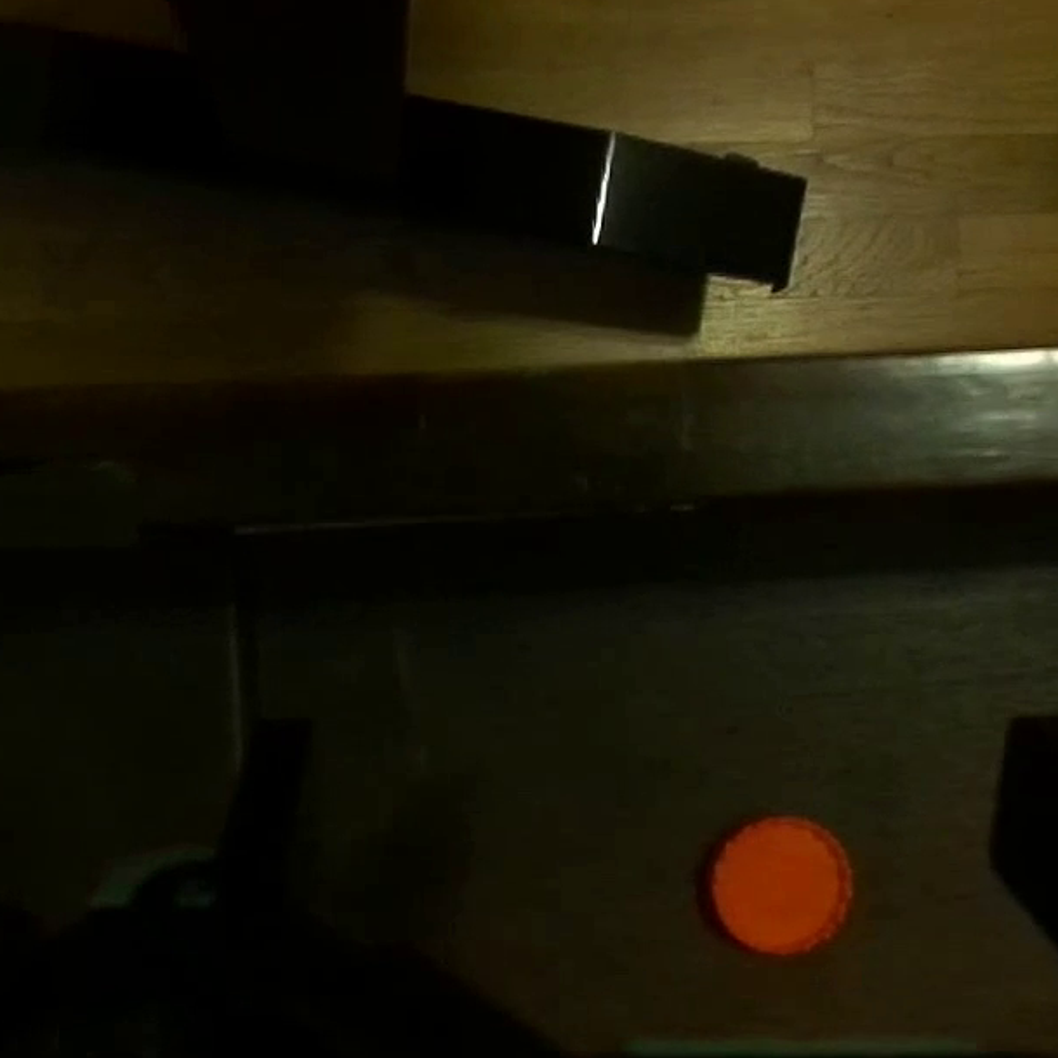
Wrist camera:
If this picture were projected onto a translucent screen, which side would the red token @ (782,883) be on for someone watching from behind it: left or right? Left.
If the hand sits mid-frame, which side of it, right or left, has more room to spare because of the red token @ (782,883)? Left.
